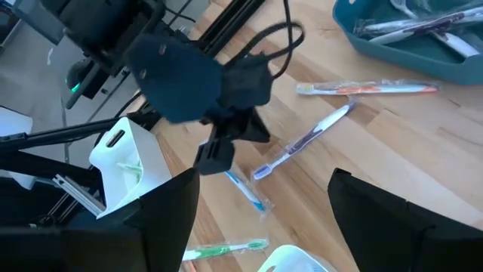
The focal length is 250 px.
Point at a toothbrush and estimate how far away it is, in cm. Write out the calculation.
Location: (264, 171)
Opposite edges: (254, 178), (354, 102)
Size in the image = sqrt((354 - 254)^2 + (178 - 102)^2) = 126 px
Real size ≈ 19.0 cm
Distance = focal length * real size / size in the image = 250 * 19.0 / 126 = 37.7 cm
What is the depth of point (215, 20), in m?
0.600
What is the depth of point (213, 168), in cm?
27.4
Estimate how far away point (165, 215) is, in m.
0.071
